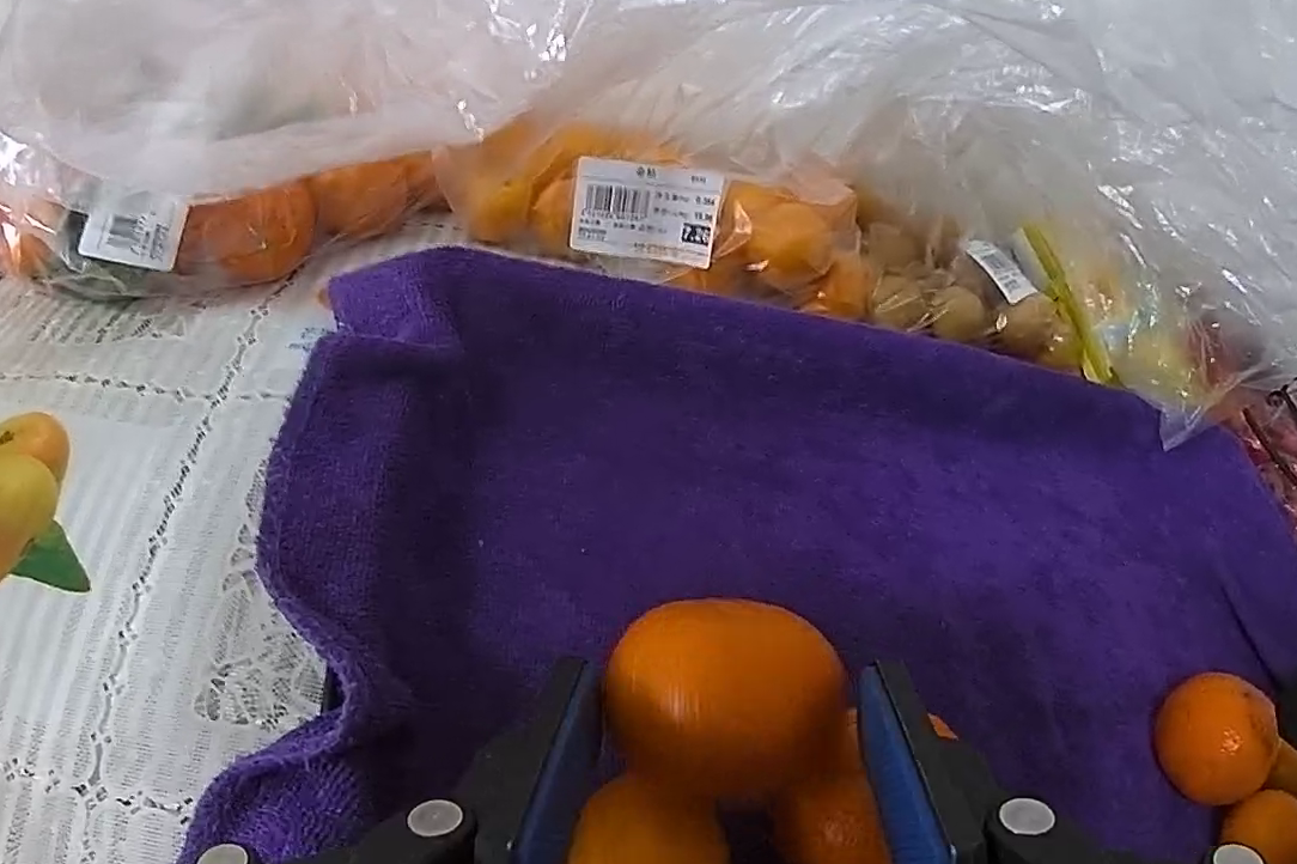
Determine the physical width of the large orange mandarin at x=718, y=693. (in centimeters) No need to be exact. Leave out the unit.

4

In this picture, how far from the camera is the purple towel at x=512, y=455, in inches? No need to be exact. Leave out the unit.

7

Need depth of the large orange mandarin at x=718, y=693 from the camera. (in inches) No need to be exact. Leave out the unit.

4

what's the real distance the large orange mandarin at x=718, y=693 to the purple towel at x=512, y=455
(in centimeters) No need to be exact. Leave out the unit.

11

